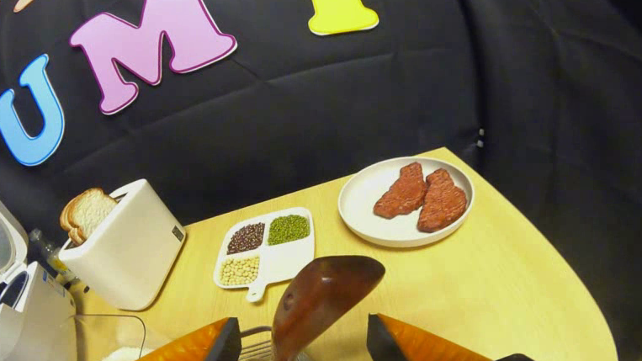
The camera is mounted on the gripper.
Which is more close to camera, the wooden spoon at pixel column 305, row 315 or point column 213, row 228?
The wooden spoon at pixel column 305, row 315
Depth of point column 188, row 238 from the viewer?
46.8 centimeters
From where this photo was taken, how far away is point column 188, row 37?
42.6 centimeters
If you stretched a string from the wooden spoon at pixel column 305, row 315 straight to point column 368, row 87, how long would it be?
56.3 centimeters
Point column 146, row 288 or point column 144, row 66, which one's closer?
Point column 146, row 288
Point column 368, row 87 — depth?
55.8 centimeters
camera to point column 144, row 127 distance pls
48.7 centimeters
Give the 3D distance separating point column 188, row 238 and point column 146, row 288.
15.8 centimeters
